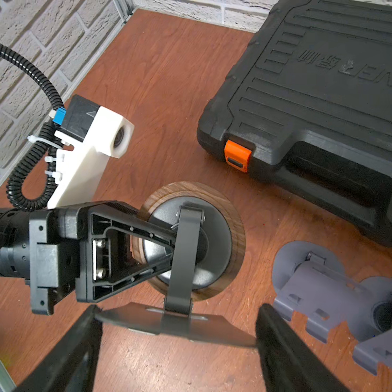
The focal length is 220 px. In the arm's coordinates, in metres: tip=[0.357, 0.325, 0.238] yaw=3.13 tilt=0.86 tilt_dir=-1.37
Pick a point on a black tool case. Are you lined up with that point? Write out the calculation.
Black tool case: at (371, 102)
Going straight down, the gripper lands at: (220, 296)
Error right in the picture ~ 0.192 m
Error up in the picture ~ 0.201 m
Picture right, in the arm's axes = (cos(yaw), sin(yaw)) = (cos(3.13), sin(3.13)) = (-1.000, 0.012)
Picture up, in the arm's axes = (-sin(yaw), cos(yaw)) = (-0.012, -1.000)
Move = error right * picture right + error up * picture up = 0.192 * (-1.000, 0.012) + 0.201 * (-0.012, -1.000) = (-0.194, -0.199) m
New position = tip + move = (0.357, 0.325) + (-0.194, -0.199) = (0.163, 0.126) m
Length of the move = sqrt((-0.194)**2 + (-0.199)**2) = 0.278 m
Lined up (within 0.02 m)? 0.278 >= 0.02, so no
